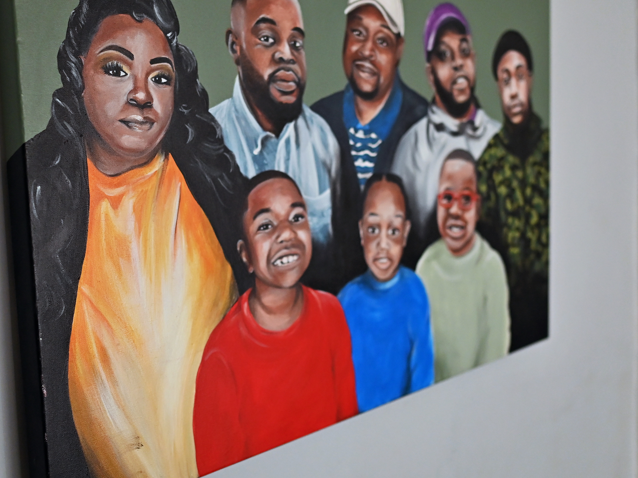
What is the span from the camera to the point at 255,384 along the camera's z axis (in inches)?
35.3

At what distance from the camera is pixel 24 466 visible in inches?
28.8

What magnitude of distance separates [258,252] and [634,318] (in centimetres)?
114

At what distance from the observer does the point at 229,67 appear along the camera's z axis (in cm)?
83

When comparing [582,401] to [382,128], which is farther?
[582,401]

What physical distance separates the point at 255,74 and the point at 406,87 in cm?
29

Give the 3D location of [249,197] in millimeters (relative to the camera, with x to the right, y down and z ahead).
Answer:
(-80, -48, 868)

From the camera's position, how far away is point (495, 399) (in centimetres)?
133

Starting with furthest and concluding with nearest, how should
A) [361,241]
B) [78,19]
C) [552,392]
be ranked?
1. [552,392]
2. [361,241]
3. [78,19]

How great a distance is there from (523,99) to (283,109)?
567mm

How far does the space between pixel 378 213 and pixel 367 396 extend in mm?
249

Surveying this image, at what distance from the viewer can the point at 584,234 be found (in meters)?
1.51

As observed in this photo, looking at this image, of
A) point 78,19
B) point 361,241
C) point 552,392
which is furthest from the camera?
point 552,392

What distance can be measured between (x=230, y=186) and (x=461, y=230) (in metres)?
0.47

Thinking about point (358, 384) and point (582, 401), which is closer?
point (358, 384)

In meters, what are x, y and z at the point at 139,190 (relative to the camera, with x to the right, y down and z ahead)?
(-0.18, -0.05, 0.75)

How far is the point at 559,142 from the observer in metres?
1.42

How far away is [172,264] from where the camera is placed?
0.79m

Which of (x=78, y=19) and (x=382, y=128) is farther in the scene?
(x=382, y=128)

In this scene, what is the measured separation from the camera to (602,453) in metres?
1.62

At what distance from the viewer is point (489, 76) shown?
1.23 meters

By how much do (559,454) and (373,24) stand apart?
3.09 ft

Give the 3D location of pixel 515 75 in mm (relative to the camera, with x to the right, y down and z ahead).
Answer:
(331, -276, 1274)
